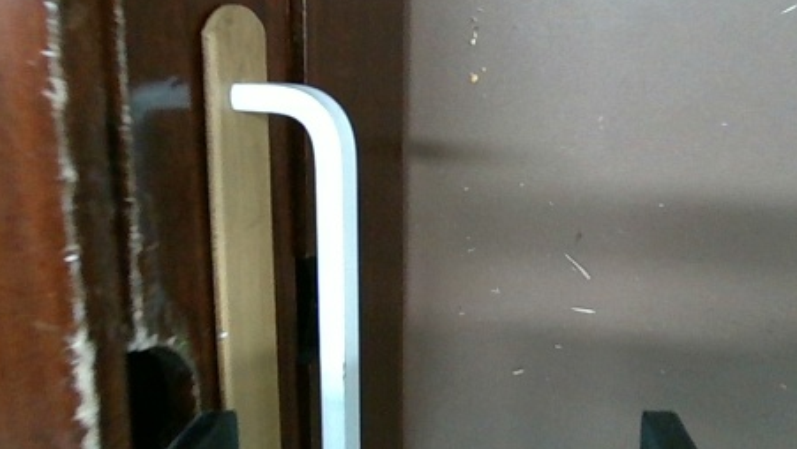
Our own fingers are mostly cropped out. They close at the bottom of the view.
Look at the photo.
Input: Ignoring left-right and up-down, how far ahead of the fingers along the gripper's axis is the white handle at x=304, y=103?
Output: 0.9 in
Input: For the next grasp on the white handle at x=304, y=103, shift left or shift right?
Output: left
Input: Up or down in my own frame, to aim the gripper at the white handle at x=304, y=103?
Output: up
